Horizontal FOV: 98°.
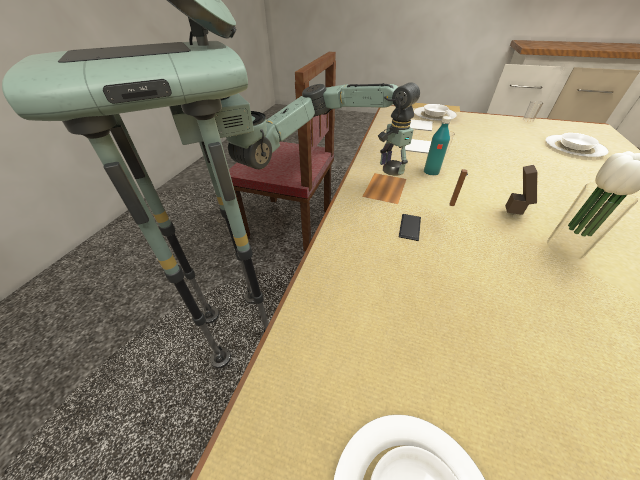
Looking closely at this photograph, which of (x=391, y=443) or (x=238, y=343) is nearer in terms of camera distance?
(x=391, y=443)

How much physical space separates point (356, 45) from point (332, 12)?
46.0cm

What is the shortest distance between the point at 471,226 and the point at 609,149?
1.087 meters

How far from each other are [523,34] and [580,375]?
387.3 centimetres

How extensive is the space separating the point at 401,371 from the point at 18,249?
7.498 feet

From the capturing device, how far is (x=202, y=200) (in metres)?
2.403

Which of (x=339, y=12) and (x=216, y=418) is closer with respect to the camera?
(x=216, y=418)

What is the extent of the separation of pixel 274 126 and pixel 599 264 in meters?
1.088

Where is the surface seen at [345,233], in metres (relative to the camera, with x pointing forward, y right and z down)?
(0.927, 0.085, -0.022)

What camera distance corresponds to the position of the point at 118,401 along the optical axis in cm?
123.8

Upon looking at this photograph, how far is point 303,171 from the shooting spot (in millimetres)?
1511

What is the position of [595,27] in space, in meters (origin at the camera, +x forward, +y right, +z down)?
(2.817, 2.803, -2.162)

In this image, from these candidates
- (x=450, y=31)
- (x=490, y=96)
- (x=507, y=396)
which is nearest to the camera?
(x=507, y=396)

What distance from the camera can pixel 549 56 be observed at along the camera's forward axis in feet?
8.787

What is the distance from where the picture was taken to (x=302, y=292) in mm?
750

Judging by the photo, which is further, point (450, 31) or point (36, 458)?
point (450, 31)

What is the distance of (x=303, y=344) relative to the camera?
2.102 feet

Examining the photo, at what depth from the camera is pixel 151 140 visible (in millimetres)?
2394

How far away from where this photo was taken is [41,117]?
0.528 meters

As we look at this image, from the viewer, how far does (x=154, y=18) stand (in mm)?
2200

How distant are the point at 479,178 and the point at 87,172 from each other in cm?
246.0

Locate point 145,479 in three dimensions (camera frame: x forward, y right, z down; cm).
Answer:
(104.1, -65.6, 90.0)

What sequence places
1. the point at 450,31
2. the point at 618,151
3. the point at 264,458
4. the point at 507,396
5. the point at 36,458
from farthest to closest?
the point at 450,31
the point at 618,151
the point at 36,458
the point at 507,396
the point at 264,458
